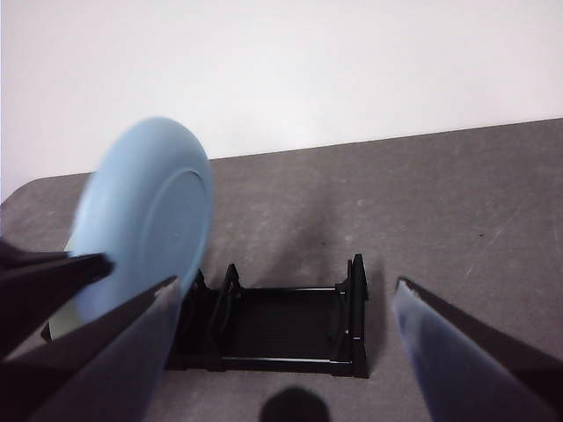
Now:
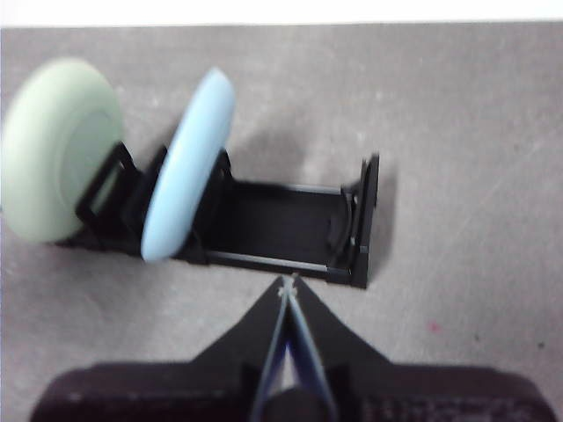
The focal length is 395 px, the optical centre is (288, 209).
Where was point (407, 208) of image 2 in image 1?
[395, 298]
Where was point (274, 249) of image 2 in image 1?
[282, 348]
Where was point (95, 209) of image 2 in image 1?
hidden
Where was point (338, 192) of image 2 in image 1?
[332, 289]
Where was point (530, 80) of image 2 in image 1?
[484, 177]
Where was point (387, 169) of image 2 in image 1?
[373, 264]
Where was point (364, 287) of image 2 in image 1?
[366, 376]
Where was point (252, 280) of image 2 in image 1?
[265, 380]
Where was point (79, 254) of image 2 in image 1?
hidden
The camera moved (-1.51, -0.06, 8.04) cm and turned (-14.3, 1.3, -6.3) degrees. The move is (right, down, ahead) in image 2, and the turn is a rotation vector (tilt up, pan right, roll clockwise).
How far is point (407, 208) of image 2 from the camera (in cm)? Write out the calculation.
In image 1: (395, 298)
Lens distortion: small
Corrected for the turn = (395, 298) rotated by (14.3, -1.3, 6.3) degrees = (378, 208)
Parallax in x = 378 - 407 = -29 px
Pixels from centre = 378 - 288 = 90 px
Depth = (focal length · move right - pixels from centre · move ahead) / parallax = (395 · (-1.51) - 90 · 8.04) / (-29) = (-596.45 - 723.6) / (-29) = -1320.05 / (-29) = 45.5 cm
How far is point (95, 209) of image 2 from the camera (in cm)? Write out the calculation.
In image 1: hidden, so can't triangulate
Depth ≈ 44.6 cm
